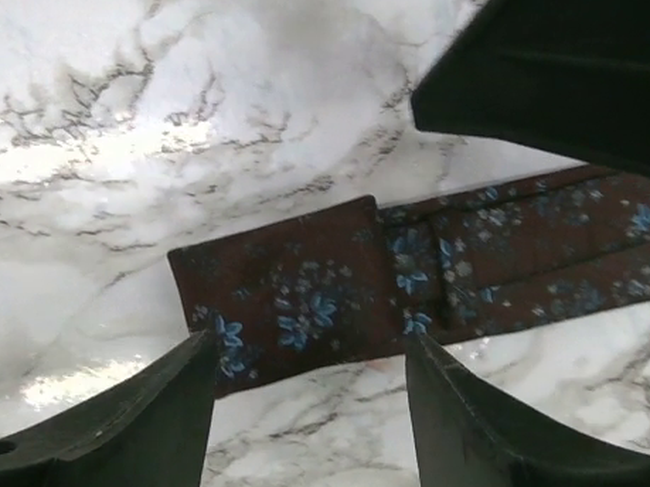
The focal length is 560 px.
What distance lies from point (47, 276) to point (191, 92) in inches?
3.59

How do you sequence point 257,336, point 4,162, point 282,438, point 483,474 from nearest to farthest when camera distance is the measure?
point 483,474 < point 257,336 < point 4,162 < point 282,438

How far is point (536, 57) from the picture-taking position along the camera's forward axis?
13.0 centimetres

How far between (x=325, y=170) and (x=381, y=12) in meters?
0.07

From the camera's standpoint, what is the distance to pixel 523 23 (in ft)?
0.42

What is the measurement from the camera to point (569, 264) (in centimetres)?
23.9

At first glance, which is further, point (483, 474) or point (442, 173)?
point (442, 173)

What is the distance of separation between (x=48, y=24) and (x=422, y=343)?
0.594 feet

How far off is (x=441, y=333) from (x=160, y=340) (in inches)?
4.59

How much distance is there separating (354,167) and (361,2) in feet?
0.21

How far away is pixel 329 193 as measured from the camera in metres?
0.23

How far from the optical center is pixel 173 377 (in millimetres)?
109

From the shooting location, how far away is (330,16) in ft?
0.74

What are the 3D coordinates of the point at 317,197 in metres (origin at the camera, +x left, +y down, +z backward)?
(0.003, -0.019, -0.230)

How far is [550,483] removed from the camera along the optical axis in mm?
49

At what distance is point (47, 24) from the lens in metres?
0.21

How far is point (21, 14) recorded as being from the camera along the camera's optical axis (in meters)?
0.21

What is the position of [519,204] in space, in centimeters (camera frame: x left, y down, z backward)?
(-8.2, -1.6, -23.6)

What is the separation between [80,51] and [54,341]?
0.367ft

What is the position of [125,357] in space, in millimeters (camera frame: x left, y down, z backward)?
(81, 46, -223)

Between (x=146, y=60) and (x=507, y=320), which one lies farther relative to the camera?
(x=507, y=320)

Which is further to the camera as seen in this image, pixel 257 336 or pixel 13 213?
pixel 13 213

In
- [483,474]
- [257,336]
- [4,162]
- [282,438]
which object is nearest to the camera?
[483,474]
